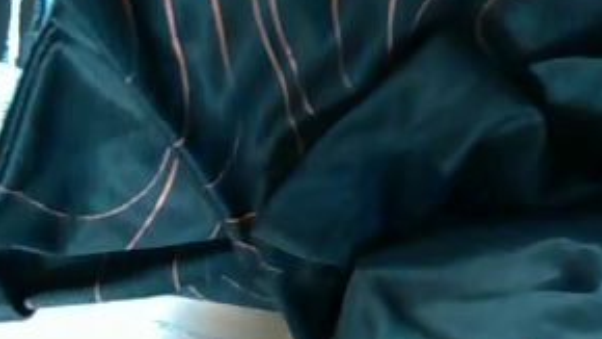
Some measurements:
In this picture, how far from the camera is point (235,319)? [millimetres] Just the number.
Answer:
241
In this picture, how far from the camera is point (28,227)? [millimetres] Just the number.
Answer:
190
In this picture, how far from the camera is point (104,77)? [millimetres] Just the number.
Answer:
171
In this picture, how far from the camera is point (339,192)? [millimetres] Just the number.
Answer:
167
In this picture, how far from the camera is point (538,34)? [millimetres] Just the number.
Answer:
160
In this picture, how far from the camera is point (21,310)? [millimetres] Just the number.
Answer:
209
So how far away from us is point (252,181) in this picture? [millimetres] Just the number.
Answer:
178
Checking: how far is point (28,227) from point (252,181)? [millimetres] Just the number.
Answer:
64
